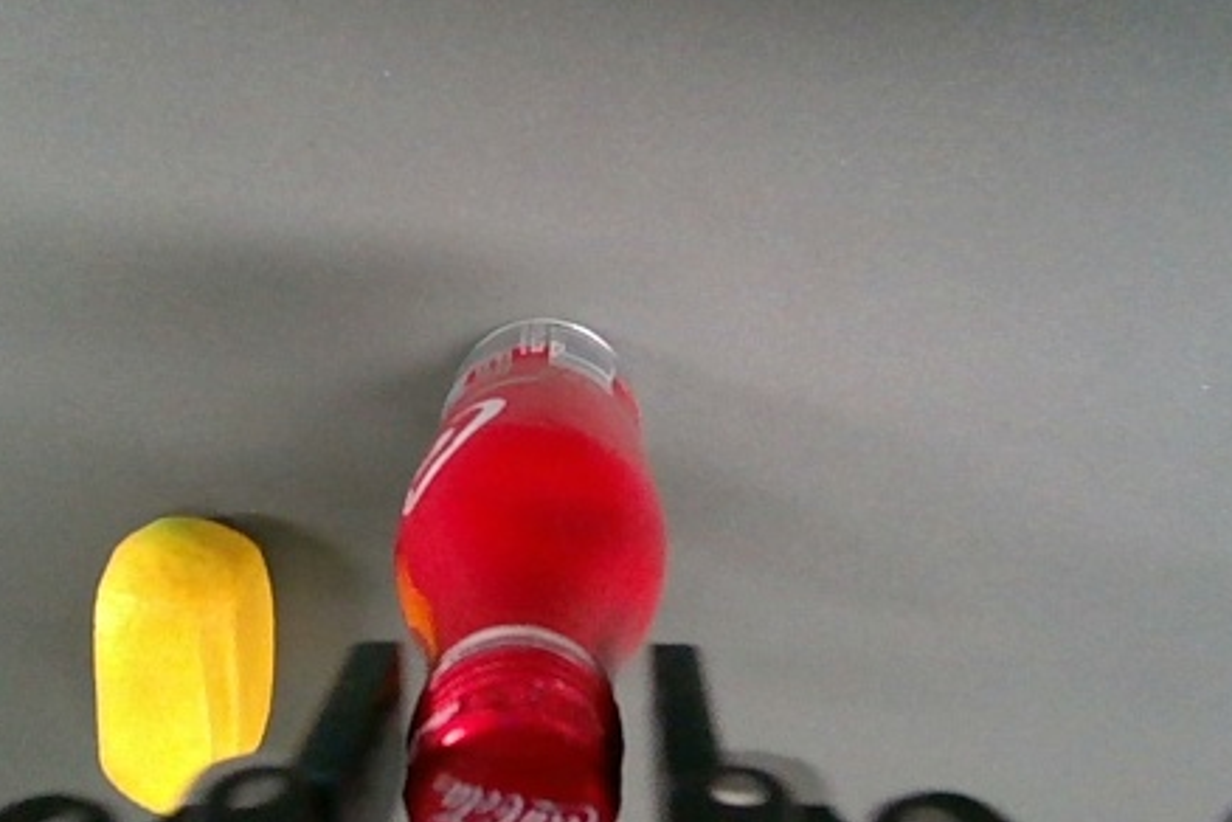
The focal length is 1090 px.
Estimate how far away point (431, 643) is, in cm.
16.5
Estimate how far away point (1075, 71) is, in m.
0.292
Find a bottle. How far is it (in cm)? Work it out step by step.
Position in the image: (530, 539)
Edges: (403, 608), (656, 608)
Span in pixels = 656 - 403 = 253 px
Actual span ≈ 4.1 cm
Distance from the camera = focal length · actual span / span in pixels = 1090 · 4.1 / 253 = 17.7 cm
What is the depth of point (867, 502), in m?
0.312
